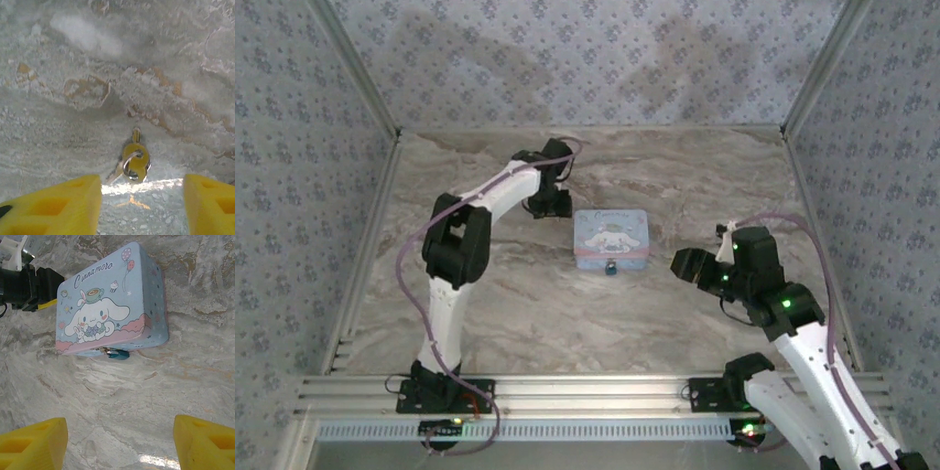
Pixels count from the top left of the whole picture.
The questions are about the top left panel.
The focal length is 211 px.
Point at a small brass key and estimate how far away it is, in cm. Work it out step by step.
Position in the image: (135, 159)
Edges: (121, 155), (148, 169)
Apparent span = √((148 − 121)² + (169 − 155)²) = 30 px
Real span ≈ 1.7 cm
Distance = focal length × real span ÷ apparent span = 211 × 1.7 ÷ 30 = 12.0 cm
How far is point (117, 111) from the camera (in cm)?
10.8
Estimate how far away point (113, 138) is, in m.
0.11
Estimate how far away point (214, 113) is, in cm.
11.3
